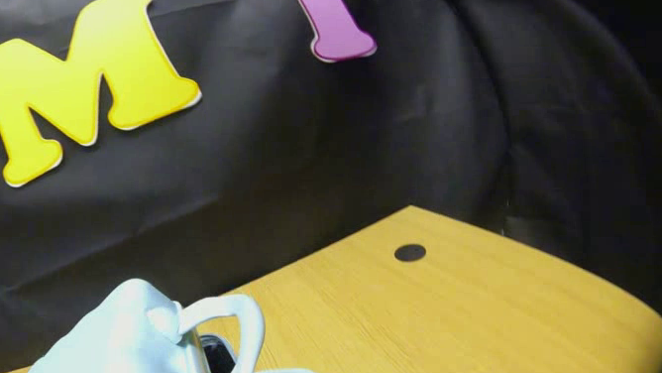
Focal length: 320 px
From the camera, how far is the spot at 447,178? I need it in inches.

About 26.9 inches from the camera.

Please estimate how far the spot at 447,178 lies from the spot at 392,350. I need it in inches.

I get 18.7 inches.

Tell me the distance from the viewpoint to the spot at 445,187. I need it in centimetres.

About 68.8 centimetres from the camera.

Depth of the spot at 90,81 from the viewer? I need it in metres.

0.354 metres from the camera.

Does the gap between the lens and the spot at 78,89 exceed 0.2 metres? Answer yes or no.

Yes.

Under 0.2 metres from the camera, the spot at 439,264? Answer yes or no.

No.

